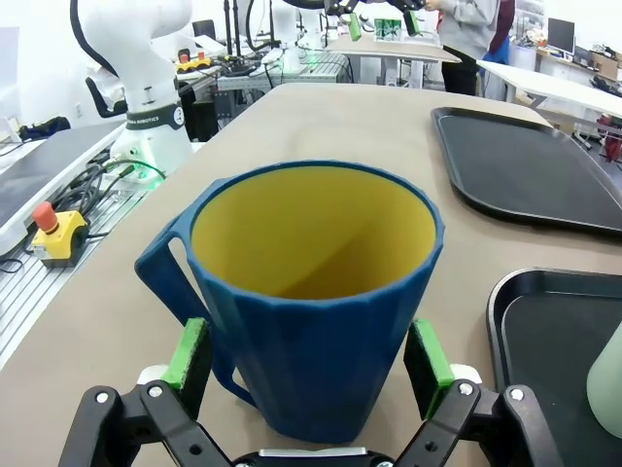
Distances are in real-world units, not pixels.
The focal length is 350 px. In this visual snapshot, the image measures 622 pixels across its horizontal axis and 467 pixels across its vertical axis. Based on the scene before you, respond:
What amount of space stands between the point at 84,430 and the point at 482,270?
0.890 ft

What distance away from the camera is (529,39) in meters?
3.19

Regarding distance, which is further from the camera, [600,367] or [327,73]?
[327,73]

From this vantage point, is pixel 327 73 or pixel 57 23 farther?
pixel 57 23

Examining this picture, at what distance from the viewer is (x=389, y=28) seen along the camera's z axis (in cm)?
168.2

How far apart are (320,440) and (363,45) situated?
1813 millimetres

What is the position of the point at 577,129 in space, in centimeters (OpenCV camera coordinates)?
(290.0, -123.6, 289.4)

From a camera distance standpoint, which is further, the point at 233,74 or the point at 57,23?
the point at 57,23

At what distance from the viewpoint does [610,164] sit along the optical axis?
242.8cm

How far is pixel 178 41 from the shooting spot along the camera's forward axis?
3310 millimetres

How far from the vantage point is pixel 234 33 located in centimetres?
209.5

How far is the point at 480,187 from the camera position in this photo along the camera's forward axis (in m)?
0.35

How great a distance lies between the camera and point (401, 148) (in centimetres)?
44.0

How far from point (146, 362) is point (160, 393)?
13.0cm

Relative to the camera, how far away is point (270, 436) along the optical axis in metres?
0.16

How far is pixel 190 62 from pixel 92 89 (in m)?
1.05

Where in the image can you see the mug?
[316, 302]

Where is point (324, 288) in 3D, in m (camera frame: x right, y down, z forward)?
(0.006, 0.022, 0.167)
